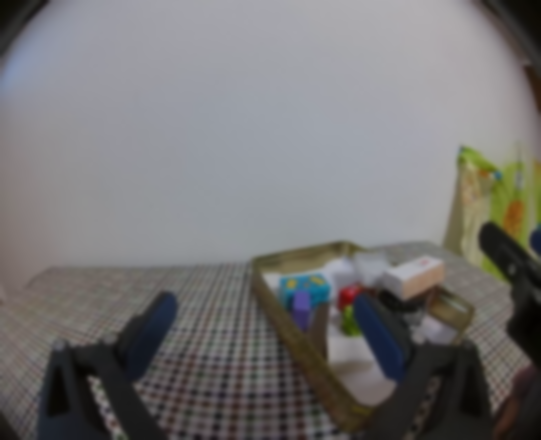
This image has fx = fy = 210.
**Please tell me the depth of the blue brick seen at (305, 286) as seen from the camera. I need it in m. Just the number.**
0.260

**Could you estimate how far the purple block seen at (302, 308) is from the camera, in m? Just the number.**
0.209

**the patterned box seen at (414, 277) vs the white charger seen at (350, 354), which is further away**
patterned box

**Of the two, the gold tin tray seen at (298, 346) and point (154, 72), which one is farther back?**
point (154, 72)

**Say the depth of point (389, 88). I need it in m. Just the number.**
0.373

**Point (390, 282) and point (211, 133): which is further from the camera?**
point (211, 133)

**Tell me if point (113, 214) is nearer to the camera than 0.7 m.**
yes

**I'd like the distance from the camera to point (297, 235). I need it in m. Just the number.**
0.444

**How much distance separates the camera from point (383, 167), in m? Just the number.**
0.422

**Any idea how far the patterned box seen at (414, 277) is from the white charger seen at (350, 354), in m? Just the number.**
0.108

